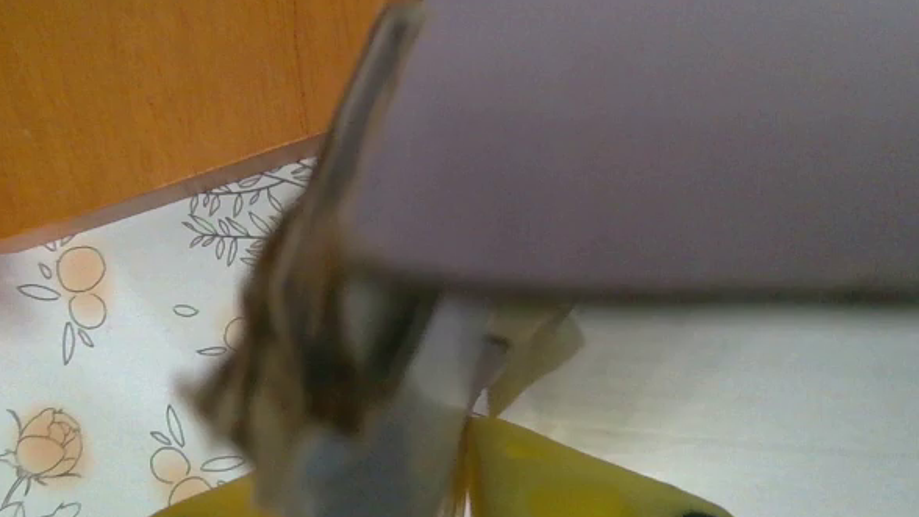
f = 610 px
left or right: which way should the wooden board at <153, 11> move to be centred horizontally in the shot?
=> right
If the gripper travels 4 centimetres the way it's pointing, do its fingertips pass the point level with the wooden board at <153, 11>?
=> No.
